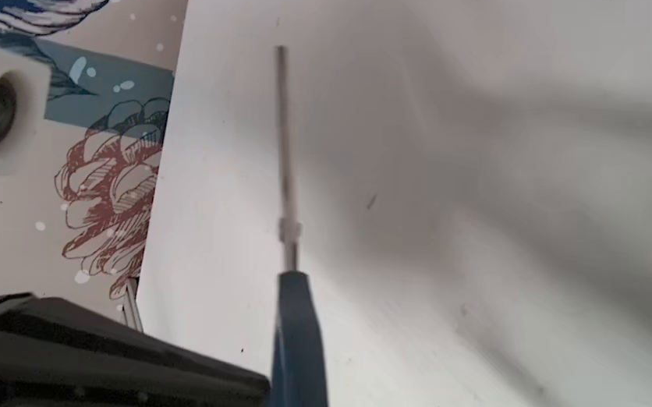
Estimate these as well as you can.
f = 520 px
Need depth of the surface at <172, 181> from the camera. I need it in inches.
20.5

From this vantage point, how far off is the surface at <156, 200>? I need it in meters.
0.577

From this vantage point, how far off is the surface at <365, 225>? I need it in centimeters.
22.1

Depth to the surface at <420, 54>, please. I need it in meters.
0.206

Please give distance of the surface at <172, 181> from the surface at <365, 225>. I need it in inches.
13.6

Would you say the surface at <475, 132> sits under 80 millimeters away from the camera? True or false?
false

